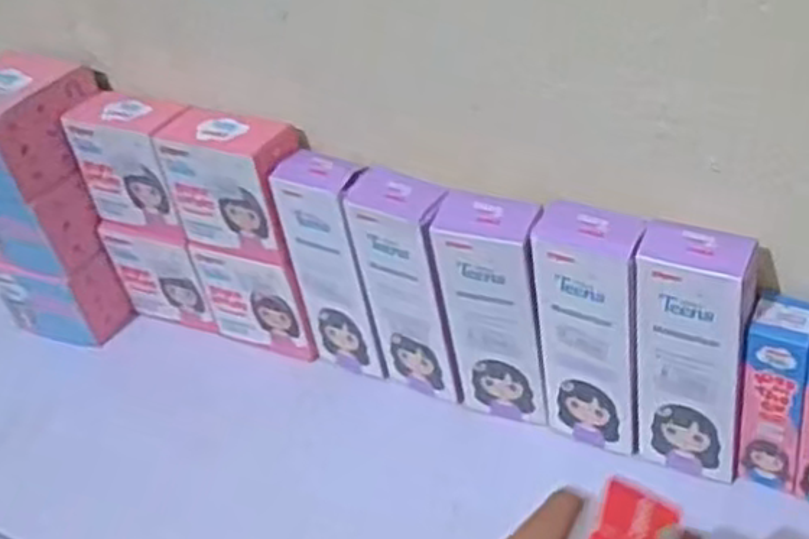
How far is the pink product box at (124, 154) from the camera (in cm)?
46.2
